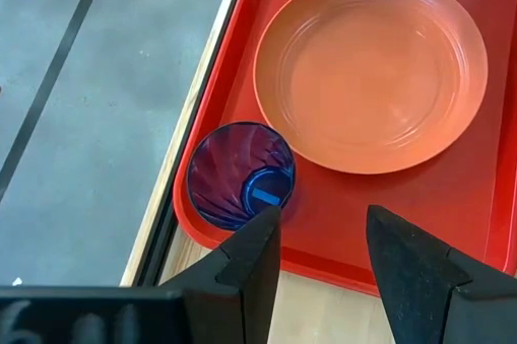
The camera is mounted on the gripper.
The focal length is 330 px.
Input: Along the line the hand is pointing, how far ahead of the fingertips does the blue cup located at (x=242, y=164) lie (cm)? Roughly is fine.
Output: 22
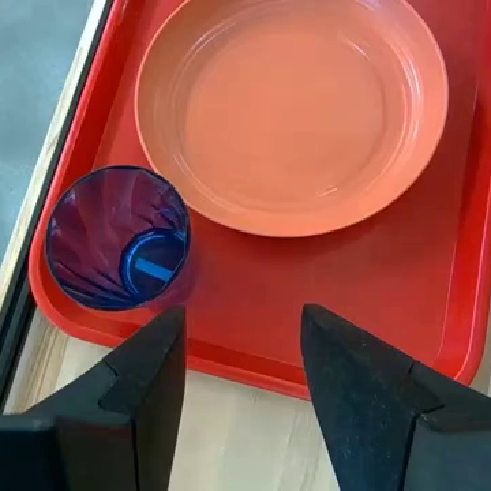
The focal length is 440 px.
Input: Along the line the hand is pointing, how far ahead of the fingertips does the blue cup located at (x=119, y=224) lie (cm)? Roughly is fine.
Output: 23
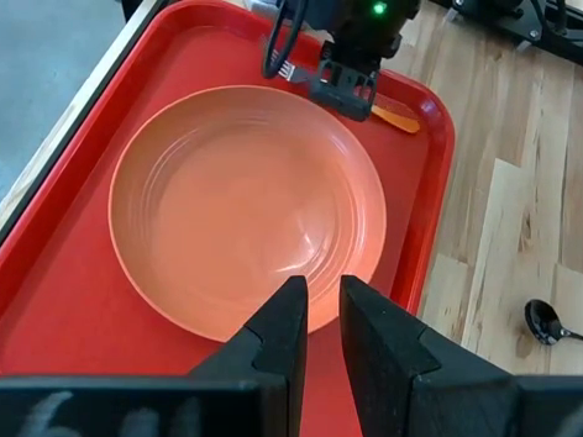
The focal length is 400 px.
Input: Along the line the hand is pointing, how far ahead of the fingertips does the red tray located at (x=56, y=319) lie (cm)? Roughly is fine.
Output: 19
